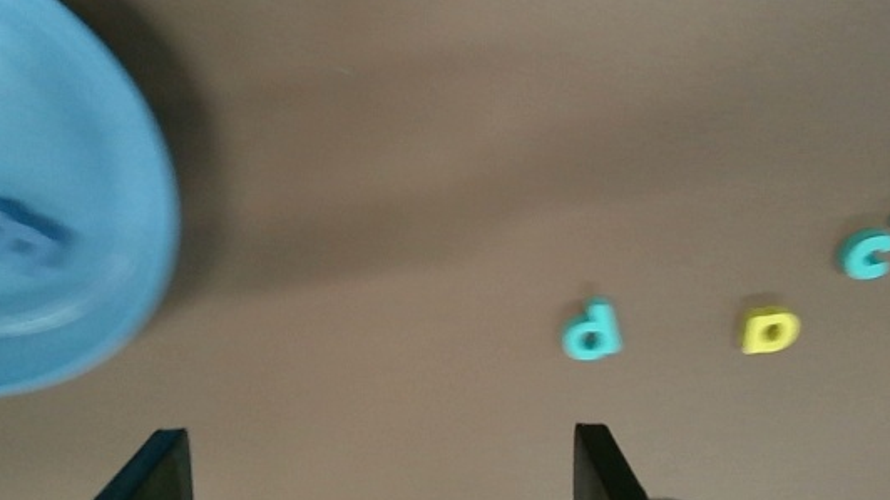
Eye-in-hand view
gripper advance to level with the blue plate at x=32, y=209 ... 10.6 centimeters
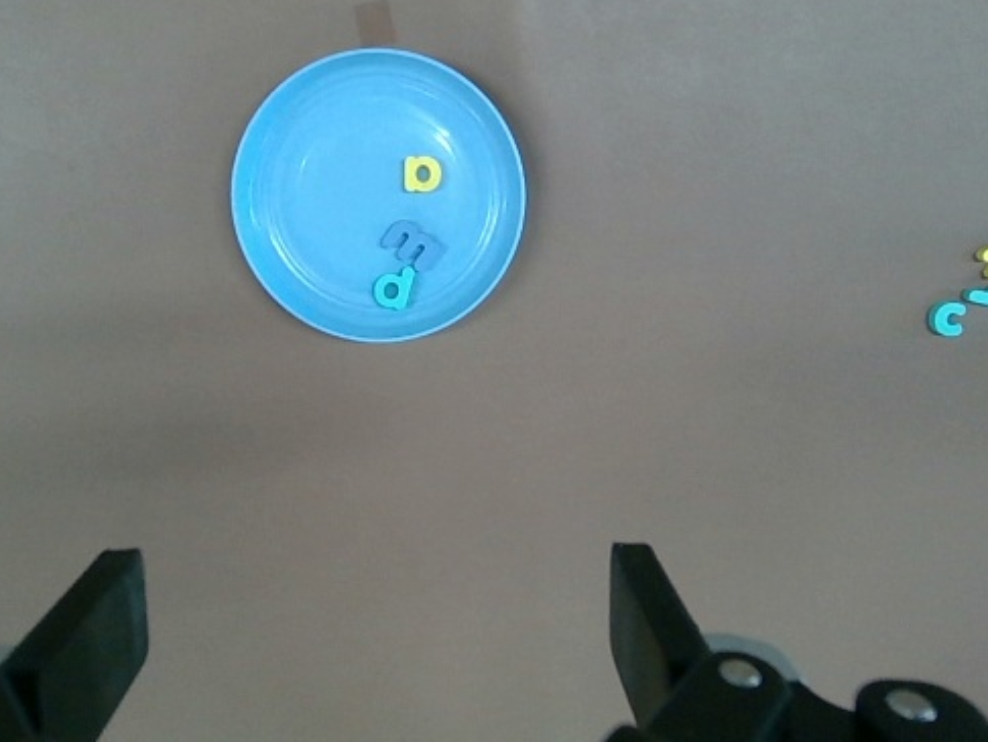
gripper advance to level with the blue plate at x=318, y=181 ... 38.9 centimeters
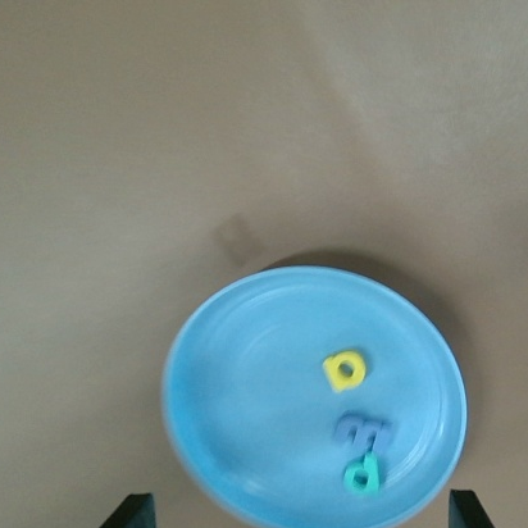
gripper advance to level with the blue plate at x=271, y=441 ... 18.6 centimeters
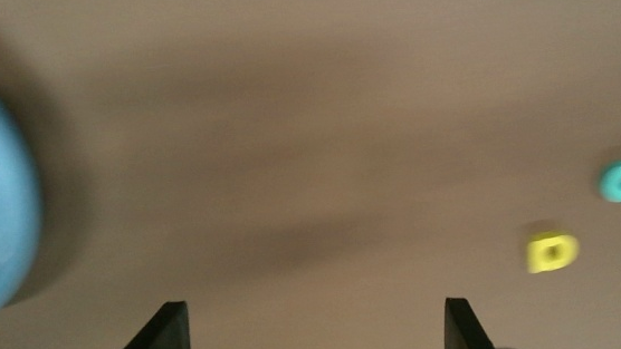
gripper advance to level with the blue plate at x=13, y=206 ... 5.9 centimeters
